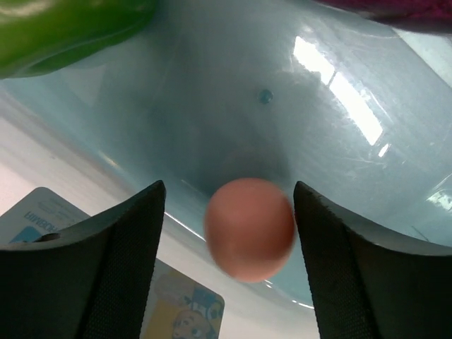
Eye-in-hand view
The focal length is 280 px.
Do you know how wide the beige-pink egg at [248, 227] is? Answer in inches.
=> About 1.7 inches, judging by the image.
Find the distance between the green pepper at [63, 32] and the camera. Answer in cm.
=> It's roughly 9.5 centimeters from the lens.
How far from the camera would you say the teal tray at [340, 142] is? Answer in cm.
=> About 13.9 centimeters from the camera.
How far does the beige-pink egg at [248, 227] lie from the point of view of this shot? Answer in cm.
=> About 12.2 centimeters from the camera.
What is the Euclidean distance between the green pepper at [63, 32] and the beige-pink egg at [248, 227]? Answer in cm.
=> That's roughly 10.2 centimeters.
